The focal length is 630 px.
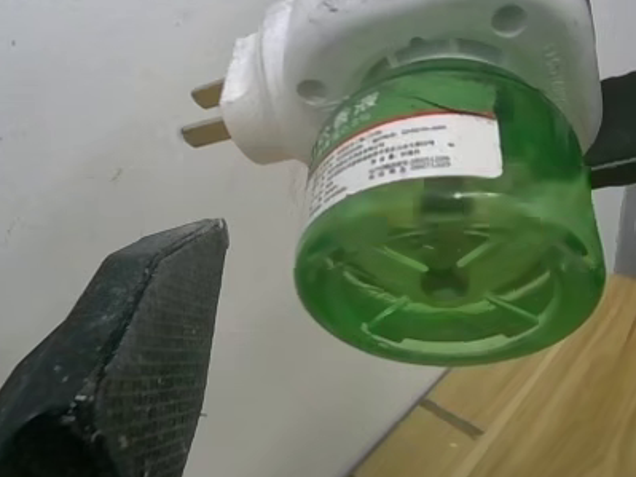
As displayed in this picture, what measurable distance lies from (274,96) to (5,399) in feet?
0.214

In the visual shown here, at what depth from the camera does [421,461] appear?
369mm

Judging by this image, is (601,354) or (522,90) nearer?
(522,90)

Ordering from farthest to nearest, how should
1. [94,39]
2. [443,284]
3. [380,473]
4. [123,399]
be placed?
[380,473], [94,39], [443,284], [123,399]

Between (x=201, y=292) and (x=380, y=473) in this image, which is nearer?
(x=201, y=292)

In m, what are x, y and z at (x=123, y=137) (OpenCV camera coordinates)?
(-0.073, -0.038, 0.244)

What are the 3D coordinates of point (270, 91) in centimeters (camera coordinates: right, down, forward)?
(-0.8, -2.6, 11.2)

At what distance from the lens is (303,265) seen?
0.314ft

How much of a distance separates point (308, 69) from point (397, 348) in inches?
1.94

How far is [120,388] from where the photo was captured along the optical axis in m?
0.068

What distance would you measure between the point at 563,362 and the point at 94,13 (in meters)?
0.367

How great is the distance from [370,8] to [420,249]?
38 millimetres

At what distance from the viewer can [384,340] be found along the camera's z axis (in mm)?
107

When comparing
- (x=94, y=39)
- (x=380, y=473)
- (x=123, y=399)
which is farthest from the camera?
(x=380, y=473)

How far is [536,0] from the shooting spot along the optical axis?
0.091 m

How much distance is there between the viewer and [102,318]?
7.2 cm

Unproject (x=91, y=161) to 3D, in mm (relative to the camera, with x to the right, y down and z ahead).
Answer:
(-82, -28, 237)

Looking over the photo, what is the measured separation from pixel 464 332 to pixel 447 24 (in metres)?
0.050

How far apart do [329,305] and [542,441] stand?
32.1 cm

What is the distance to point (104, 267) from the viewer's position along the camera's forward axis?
8.5 cm

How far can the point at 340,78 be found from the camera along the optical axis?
0.340 ft

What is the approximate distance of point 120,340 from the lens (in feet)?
0.227

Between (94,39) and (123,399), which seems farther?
(94,39)
